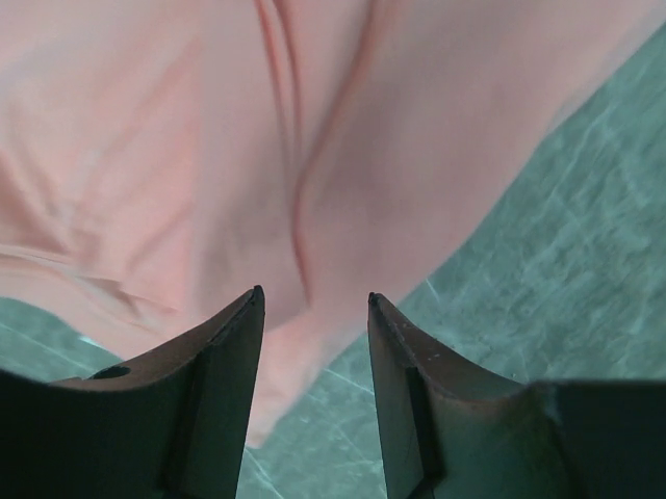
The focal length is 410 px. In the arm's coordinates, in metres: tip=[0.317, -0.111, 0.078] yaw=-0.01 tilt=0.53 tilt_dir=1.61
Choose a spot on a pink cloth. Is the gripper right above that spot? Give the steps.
Pink cloth: at (261, 156)
Spot straight below the gripper: (324, 247)
Offset right in the picture ~ -0.028 m
Offset up in the picture ~ 0.045 m
Picture right, in the arm's axes = (cos(yaw), sin(yaw)) = (cos(-0.01), sin(-0.01)) = (1.000, -0.010)
Picture up, in the arm's axes = (-sin(yaw), cos(yaw)) = (0.010, 1.000)
Move = offset right * picture right + offset up * picture up = -0.028 * (1.000, -0.010) + 0.045 * (0.010, 1.000) = (-0.028, 0.045) m
New position = tip + move = (0.317, -0.111) + (-0.028, 0.045) = (0.289, -0.066) m
Distance to move = sqrt((-0.028)**2 + 0.045**2) = 0.053 m
Lined up (within 0.02 m)? 0.053 >= 0.02, so no
